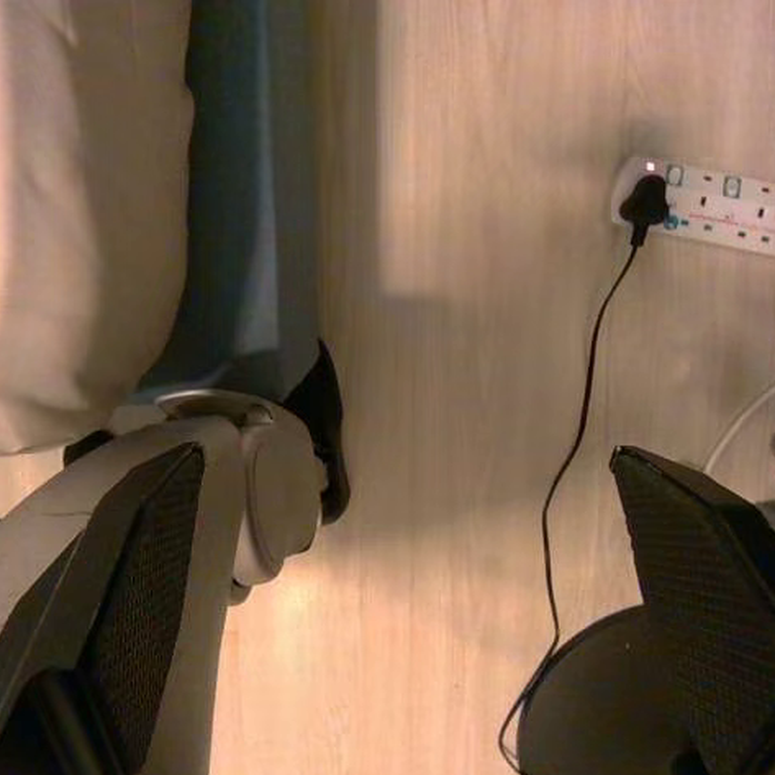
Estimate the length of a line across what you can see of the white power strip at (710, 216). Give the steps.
Actual span ≈ 6.0 cm
Opposite edges: (705, 244), (720, 171)
Span in the image = √((720 − 705)² + (244 − 171)²) = 75 px
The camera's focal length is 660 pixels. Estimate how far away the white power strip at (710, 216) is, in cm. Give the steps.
Distance = focal length × actual span ÷ span in the image = 660 × 6.0 ÷ 75 = 52.8 cm
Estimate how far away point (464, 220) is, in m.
0.59
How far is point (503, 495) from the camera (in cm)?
61.3
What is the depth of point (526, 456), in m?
0.61
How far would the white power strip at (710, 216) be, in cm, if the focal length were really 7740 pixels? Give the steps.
Distance = focal length × actual span ÷ span in the image = 7740 × 6.0 ÷ 75 = 619.2 cm
